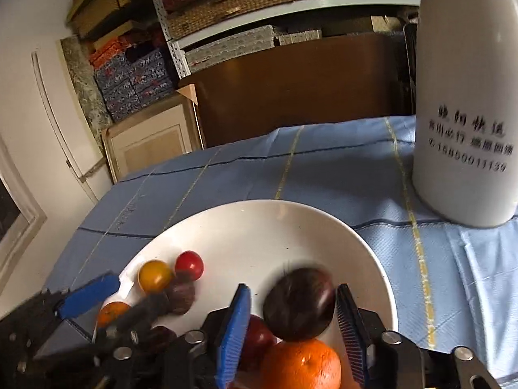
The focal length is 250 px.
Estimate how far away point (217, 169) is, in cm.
39.3
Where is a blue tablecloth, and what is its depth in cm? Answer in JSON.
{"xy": [495, 276], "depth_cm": 16.4}
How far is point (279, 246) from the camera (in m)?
0.232
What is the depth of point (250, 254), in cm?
23.6
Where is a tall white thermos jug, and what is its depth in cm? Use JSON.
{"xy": [474, 113], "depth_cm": 14.3}
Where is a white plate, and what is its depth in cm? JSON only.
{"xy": [252, 219], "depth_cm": 24.7}
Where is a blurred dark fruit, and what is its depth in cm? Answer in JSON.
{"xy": [298, 303], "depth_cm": 11.5}
